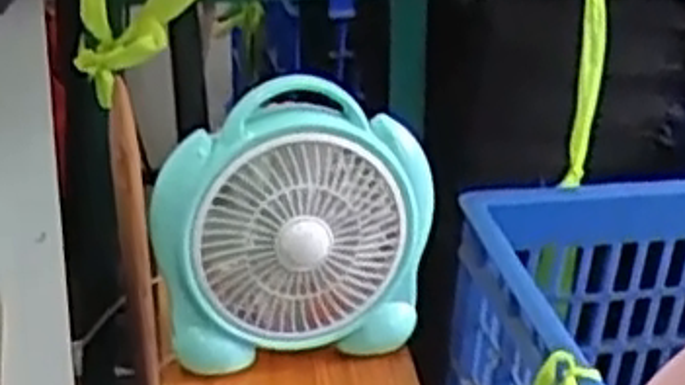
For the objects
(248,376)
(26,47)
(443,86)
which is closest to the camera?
(26,47)

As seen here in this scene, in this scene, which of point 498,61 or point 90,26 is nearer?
point 90,26

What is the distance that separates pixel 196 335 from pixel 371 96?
37.18 inches

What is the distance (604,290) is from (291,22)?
785 millimetres

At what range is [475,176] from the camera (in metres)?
1.25

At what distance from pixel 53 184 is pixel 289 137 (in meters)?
0.28

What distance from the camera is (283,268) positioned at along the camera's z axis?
96.3cm

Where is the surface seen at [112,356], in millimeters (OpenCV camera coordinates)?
(-272, 194, 1334)

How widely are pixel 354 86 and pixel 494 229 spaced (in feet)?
2.24

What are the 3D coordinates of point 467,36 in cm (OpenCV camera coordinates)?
(12.6, -15.9, 118.6)

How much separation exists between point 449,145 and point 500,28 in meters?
0.13

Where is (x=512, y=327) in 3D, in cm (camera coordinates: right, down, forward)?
(15.9, 12.8, 110.5)

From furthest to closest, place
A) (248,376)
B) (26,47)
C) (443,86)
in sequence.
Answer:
(443,86)
(248,376)
(26,47)

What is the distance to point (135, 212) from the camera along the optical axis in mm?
907

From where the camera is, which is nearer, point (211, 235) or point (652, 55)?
point (211, 235)

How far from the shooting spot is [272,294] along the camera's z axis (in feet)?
3.19

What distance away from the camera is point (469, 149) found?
123.6cm

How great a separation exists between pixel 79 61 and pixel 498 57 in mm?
455

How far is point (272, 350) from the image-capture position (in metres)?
0.99

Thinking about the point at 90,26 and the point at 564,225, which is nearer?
the point at 90,26

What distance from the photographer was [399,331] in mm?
1029

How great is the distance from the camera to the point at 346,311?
996mm

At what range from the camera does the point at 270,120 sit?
921mm
